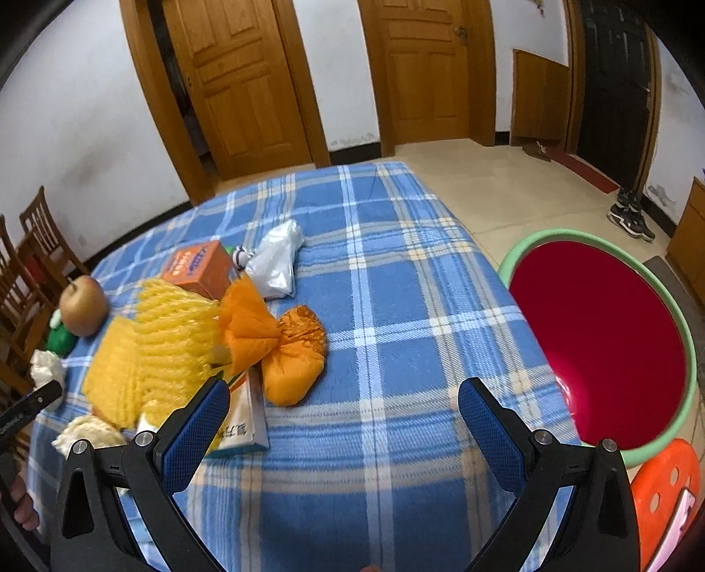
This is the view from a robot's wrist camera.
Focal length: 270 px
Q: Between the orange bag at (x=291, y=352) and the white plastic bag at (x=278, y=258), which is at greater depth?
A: the white plastic bag
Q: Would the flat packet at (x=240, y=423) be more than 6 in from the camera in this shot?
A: no
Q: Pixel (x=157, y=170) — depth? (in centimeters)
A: 131.3 cm
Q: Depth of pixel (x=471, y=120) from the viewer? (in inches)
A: 66.6 in
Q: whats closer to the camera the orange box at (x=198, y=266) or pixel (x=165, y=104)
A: the orange box at (x=198, y=266)
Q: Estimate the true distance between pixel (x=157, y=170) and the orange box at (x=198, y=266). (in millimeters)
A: 1804 mm
